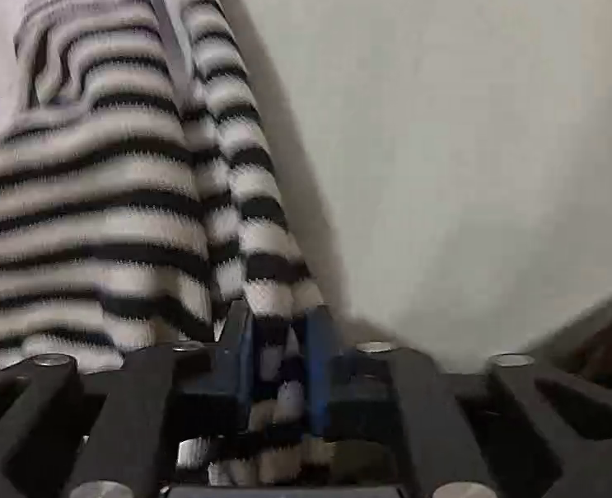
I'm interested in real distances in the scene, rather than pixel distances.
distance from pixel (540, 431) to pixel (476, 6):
21 centimeters
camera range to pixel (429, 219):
22 centimeters
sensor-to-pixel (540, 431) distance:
7 centimeters
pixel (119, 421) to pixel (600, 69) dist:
22 centimeters
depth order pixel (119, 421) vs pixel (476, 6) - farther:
Pixel (476, 6)
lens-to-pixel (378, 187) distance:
22 centimeters
